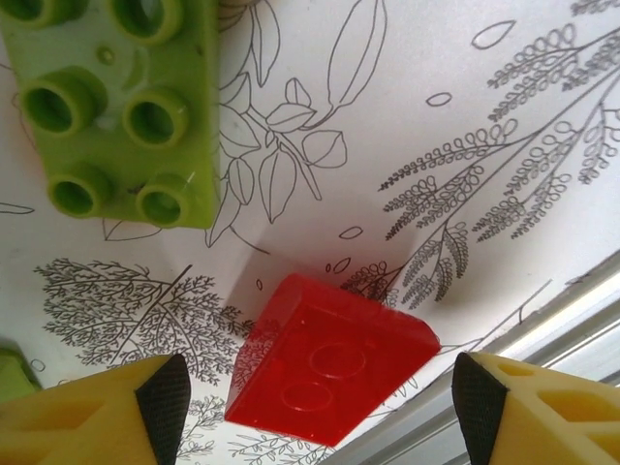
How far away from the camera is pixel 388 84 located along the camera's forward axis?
69 millimetres

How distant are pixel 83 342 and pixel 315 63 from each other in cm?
10.6

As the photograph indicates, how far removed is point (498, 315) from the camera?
10.5cm

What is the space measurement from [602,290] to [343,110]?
85mm

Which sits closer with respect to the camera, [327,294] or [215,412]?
[327,294]

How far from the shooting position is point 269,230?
0.292 ft

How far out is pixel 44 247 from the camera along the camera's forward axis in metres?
0.093

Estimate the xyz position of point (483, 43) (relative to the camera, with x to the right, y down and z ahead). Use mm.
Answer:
(30, -33, 65)

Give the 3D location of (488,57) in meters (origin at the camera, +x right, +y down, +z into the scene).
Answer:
(0.031, -0.031, 0.066)

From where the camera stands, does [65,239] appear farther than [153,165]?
Yes

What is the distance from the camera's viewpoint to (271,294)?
0.101m

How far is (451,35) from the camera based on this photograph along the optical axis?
2.54 inches

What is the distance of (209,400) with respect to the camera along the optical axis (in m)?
0.132

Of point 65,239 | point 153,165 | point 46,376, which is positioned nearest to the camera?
point 153,165

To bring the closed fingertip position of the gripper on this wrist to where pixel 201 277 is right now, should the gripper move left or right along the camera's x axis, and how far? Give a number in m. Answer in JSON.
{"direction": "left", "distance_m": 0.031}

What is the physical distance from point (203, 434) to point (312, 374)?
89 millimetres

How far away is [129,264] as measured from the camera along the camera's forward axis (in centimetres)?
9.6

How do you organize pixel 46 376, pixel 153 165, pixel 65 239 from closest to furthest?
pixel 153 165 → pixel 65 239 → pixel 46 376

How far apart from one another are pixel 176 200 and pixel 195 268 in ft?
0.107

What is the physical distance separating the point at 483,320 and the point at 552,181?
1.74 inches

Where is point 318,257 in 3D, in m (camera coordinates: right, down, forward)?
(0.001, 0.006, 0.094)

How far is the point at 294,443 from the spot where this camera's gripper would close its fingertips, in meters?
0.076

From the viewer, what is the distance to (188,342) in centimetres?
11.4

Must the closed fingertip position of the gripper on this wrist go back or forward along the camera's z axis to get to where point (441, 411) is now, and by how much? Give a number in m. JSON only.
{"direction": "forward", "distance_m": 0.039}

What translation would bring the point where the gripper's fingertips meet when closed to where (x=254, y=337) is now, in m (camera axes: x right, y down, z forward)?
(-0.017, -0.008, 0.001)

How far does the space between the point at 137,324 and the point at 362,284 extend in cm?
6.6
